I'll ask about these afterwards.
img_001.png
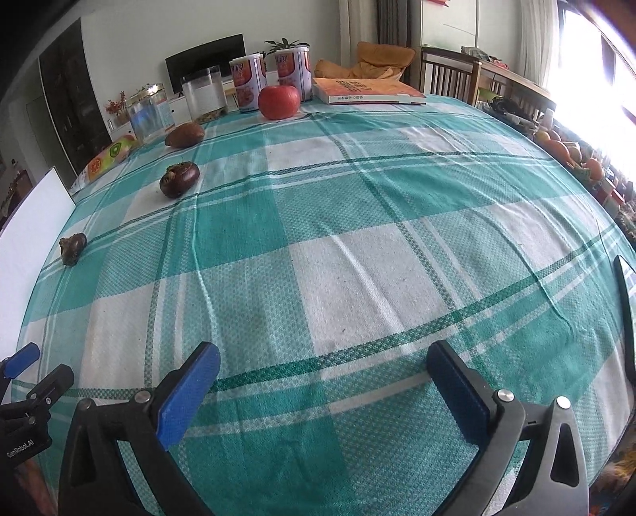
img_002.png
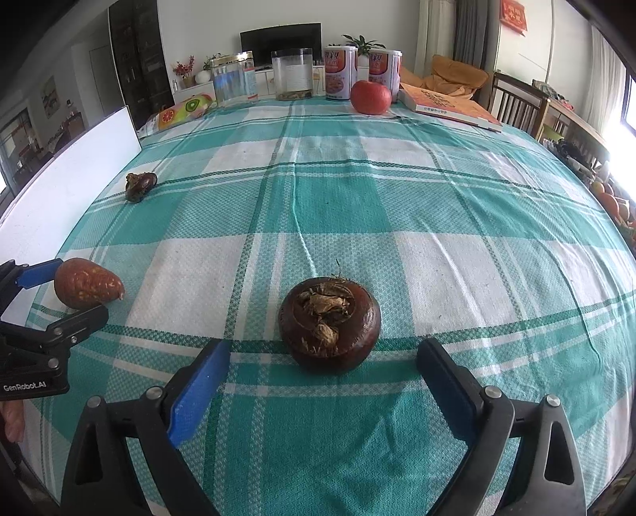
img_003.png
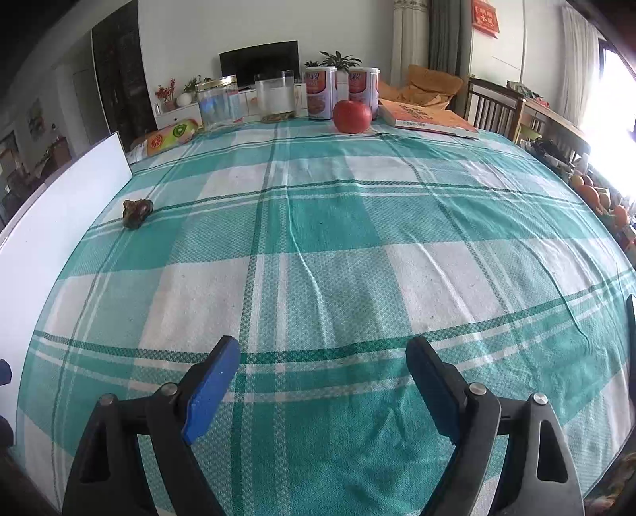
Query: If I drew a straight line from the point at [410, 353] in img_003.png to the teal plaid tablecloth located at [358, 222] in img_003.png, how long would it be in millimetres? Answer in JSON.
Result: {"estimate_mm": 123}
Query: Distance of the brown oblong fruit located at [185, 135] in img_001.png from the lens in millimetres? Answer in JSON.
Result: {"estimate_mm": 281}
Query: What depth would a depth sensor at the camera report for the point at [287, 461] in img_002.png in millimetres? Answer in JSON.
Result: {"estimate_mm": 80}
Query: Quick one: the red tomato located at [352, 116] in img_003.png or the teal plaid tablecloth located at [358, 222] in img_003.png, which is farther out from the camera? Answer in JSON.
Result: {"estimate": "red tomato"}
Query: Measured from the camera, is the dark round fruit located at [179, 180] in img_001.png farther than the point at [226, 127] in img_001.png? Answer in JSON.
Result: {"estimate": false}
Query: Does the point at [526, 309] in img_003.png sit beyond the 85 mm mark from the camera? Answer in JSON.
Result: {"estimate": true}
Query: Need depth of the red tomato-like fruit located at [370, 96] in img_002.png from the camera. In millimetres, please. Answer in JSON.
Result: {"estimate_mm": 298}
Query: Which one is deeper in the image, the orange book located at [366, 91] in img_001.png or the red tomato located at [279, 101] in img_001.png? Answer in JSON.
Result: {"estimate": "orange book"}
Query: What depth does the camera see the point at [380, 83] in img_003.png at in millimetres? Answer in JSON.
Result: {"estimate_mm": 1510}
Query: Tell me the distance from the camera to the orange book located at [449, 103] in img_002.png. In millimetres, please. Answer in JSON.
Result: {"estimate_mm": 353}
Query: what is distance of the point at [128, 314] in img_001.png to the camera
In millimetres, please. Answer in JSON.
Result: {"estimate_mm": 128}
